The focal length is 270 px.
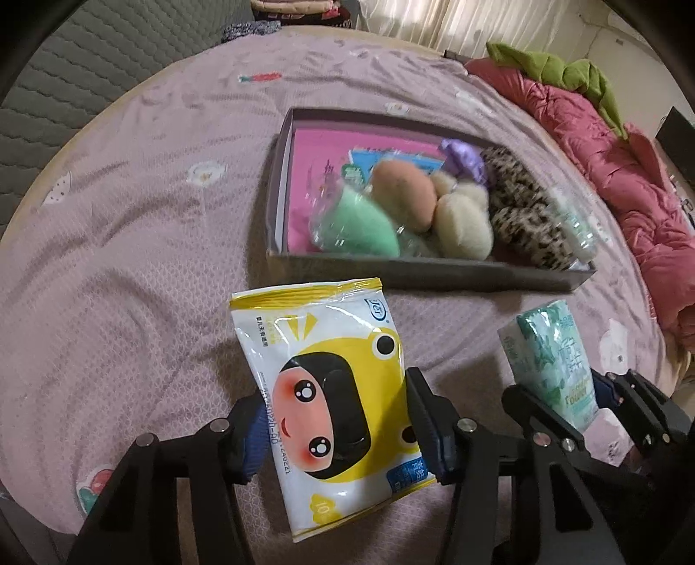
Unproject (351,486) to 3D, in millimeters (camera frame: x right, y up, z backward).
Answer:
(3, -77, -93)

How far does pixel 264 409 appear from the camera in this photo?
9.4 cm

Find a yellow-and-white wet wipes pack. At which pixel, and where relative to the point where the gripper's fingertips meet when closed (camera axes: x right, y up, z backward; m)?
(329,383), offset (-0.006, 0.002, 0.025)

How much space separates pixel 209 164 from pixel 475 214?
0.227 m

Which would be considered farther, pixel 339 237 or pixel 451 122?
pixel 451 122

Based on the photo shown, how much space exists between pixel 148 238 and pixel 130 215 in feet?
0.138

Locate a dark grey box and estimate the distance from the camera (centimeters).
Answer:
(429,267), 14.8 centimeters

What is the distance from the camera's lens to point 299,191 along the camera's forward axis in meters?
0.200

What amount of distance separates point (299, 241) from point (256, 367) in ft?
0.323

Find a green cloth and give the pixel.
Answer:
(563, 68)

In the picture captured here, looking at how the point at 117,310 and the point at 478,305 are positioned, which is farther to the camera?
the point at 478,305

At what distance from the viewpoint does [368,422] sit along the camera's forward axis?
0.343ft

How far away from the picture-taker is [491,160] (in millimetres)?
162

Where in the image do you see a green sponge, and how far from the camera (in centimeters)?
(360,221), 14.3 centimeters

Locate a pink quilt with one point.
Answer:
(629,183)

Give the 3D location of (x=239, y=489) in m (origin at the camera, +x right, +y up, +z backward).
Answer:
(-0.052, -0.092, -0.102)

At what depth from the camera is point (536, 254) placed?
0.139 meters

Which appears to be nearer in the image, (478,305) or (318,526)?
(318,526)

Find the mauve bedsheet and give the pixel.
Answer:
(130, 260)

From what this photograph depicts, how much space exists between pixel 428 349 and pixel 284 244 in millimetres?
112

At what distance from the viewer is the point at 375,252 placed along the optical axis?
0.480ft

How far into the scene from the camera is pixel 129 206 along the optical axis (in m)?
0.162

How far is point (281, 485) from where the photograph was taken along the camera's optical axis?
89 millimetres
